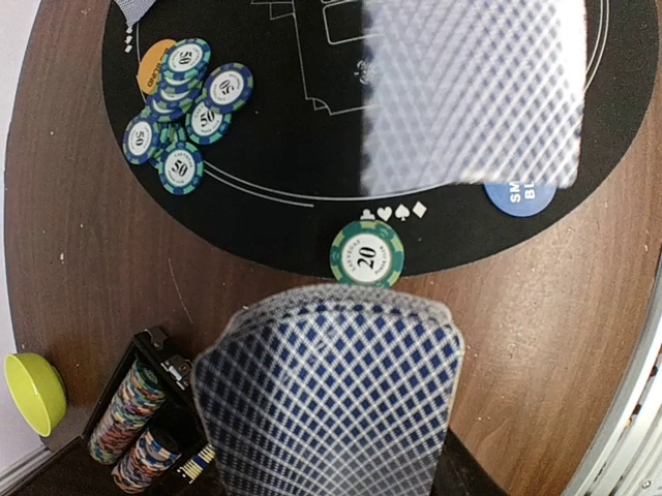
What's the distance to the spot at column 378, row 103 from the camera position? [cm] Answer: 20.0 centimeters
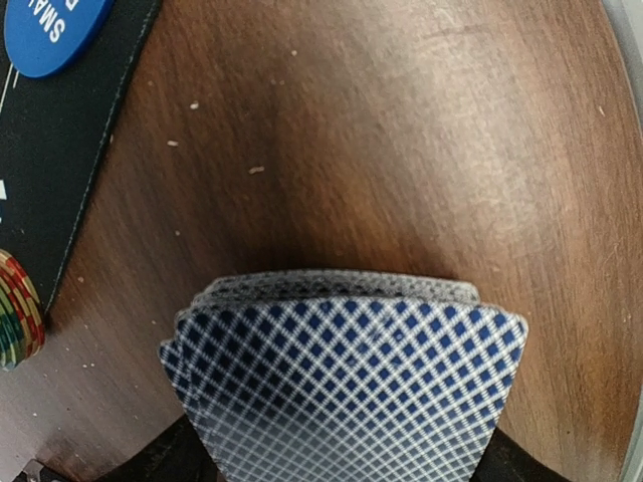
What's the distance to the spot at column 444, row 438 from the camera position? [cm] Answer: 6.2 centimeters
